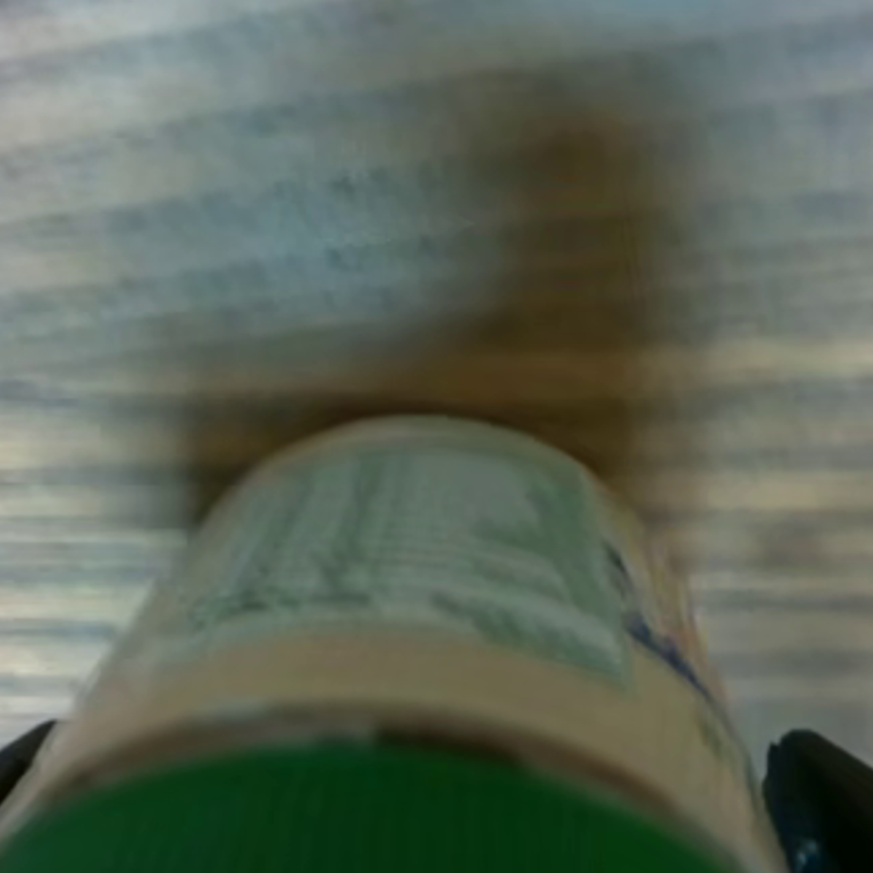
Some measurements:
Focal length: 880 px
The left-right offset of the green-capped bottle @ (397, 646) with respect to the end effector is 0.3 centimetres to the left.
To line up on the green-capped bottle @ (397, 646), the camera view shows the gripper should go up.
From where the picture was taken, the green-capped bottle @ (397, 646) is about 6.9 centimetres away.
